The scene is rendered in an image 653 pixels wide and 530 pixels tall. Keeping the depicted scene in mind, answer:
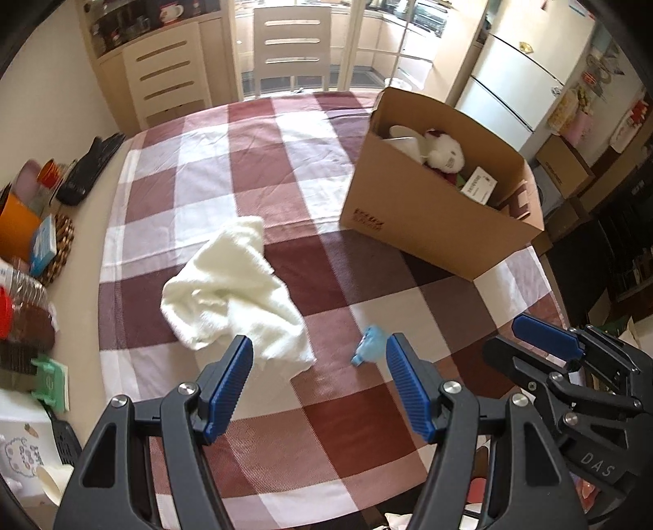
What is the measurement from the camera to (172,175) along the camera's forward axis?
1.219 feet

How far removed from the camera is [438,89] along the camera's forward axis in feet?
4.201

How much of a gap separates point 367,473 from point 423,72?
2278 millimetres

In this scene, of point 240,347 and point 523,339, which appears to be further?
point 523,339

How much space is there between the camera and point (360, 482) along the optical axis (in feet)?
0.738

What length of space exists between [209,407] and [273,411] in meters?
0.222

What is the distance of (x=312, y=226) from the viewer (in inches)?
13.77

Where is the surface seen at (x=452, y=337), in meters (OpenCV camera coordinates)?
(0.184, 0.089, 0.307)

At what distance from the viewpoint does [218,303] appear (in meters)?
0.266

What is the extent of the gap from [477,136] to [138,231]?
0.542 metres

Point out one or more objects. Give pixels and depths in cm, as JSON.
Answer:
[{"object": "white towel", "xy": [237, 294], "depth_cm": 27.2}]

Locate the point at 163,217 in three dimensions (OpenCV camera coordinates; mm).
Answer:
(-250, -89, 338)

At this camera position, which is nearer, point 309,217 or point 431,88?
point 309,217

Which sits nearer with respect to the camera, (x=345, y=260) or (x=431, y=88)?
(x=345, y=260)

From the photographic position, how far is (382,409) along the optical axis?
265mm

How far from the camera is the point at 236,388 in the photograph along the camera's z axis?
0.296 feet

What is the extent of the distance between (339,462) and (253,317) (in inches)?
7.95

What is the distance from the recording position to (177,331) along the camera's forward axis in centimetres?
24.0
